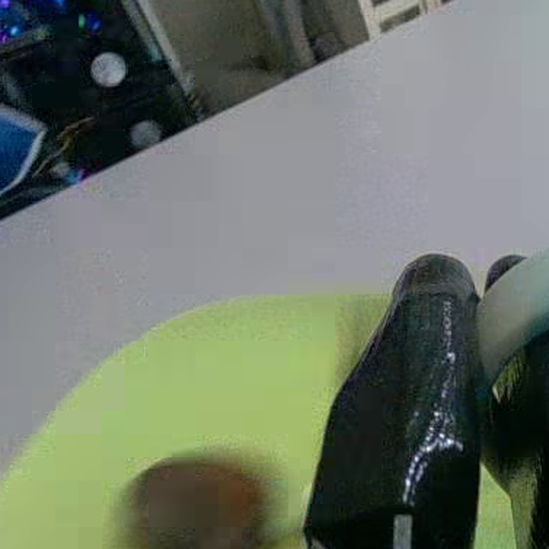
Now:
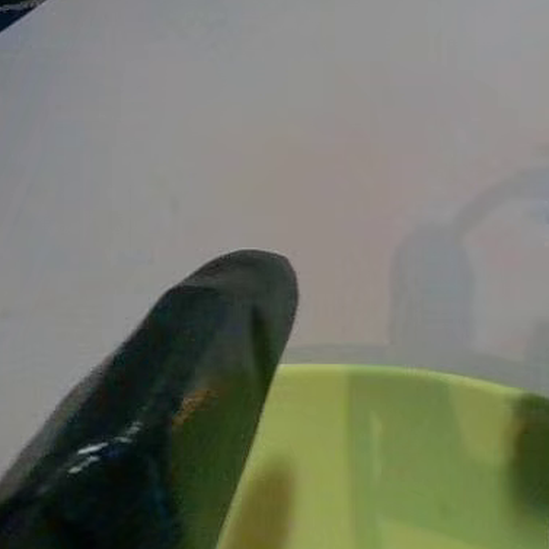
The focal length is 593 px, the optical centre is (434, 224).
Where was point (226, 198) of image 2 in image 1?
[201, 264]
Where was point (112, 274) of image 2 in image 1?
[128, 301]
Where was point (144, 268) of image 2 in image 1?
[149, 296]
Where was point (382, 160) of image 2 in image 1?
[288, 242]
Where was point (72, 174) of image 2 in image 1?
[101, 263]
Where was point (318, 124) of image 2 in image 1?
[257, 230]
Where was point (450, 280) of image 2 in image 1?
[312, 281]
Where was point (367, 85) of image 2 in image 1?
[287, 213]
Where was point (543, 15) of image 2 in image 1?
[379, 182]
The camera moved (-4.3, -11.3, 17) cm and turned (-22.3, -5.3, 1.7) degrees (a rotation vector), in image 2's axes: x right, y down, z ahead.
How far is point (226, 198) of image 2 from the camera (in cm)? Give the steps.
Same point in image 1: (201, 264)
Lens distortion: small
Corrected for the turn = (201, 264) rotated by (22.3, 5.3, -1.7) degrees = (251, 35)
Disparity in y = 35 - 198 = -163 px
Pixels from centre = 35 - 224 = -189 px
Depth = (focal length * move down - pixels from centre * move ahead) / disparity = (593 * (-11.3) - (-189) * 17) / (-163) = (-6700.9 - (-3213)) / (-163) = -3487.9 / (-163) = 21.4 cm
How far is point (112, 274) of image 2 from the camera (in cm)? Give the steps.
Same point in image 1: (128, 301)
Lens distortion: small
Corrected for the turn = (128, 301) rotated by (22.3, 5.3, -1.7) degrees = (188, 76)
Disparity in y = 76 - 274 = -198 px
Pixels from centre = 76 - 224 = -148 px
Depth = (focal length * move down - pixels from centre * move ahead) / disparity = (593 * (-11.3) - (-148) * 17) / (-198) = (-6700.9 - (-2516)) / (-198) = -4184.9 / (-198) = 21.1 cm
